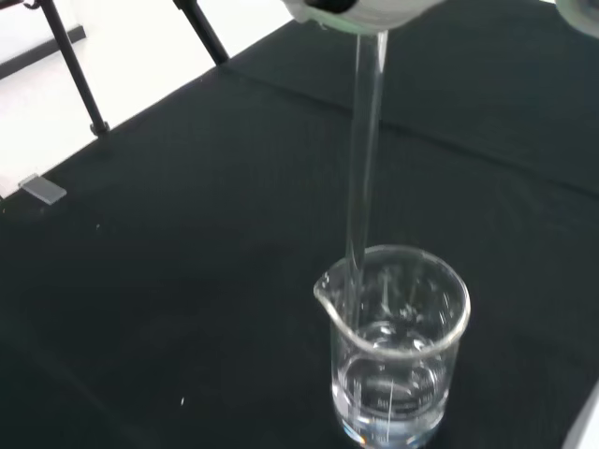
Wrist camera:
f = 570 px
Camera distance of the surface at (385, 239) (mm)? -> 432mm
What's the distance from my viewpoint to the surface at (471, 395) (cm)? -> 33.6cm
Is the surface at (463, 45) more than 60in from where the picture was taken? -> nope
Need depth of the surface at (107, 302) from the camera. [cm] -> 40.0cm
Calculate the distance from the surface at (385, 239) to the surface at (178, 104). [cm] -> 27.8cm
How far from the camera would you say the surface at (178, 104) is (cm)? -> 58.5cm
